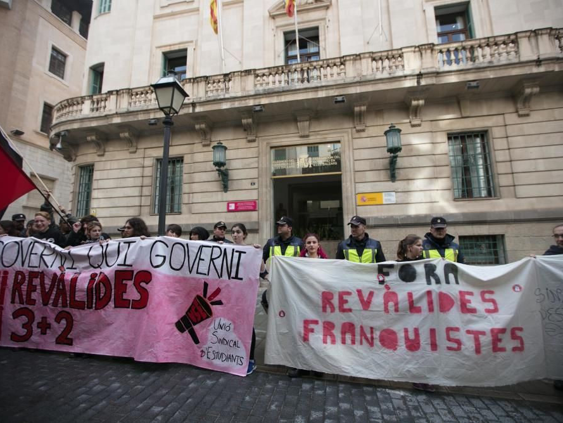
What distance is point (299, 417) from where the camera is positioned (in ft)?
8.75

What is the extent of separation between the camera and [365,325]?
3.45 metres

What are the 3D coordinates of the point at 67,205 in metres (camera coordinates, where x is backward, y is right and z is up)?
(-21.50, -16.36, 0.49)

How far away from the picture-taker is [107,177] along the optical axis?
12403 millimetres

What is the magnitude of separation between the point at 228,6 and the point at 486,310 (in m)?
15.0

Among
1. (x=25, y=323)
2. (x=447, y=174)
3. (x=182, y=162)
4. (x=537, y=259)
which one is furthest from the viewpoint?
(x=182, y=162)

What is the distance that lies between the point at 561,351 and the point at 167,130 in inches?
278

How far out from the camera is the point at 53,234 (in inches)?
217

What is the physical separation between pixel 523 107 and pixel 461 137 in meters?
1.93

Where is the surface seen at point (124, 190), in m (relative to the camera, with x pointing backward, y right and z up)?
(-12.11, -6.77, 0.90)

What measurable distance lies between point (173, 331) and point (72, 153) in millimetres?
13572

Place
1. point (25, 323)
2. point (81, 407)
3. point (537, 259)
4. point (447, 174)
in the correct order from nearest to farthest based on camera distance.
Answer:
1. point (81, 407)
2. point (537, 259)
3. point (25, 323)
4. point (447, 174)

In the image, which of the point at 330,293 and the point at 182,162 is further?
the point at 182,162

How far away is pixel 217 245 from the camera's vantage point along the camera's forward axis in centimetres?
405

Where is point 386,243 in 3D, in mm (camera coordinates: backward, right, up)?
(-9322, 3532, -1061)

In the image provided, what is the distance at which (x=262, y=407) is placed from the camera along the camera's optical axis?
2831 millimetres

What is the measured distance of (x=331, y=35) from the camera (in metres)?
11.5

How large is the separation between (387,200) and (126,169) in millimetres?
10851

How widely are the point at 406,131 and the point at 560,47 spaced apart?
5.22 meters

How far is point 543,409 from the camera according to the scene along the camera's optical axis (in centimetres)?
276

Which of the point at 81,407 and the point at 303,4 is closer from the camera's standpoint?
the point at 81,407

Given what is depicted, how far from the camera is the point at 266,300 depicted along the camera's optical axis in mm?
4401

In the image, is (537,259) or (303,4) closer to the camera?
(537,259)
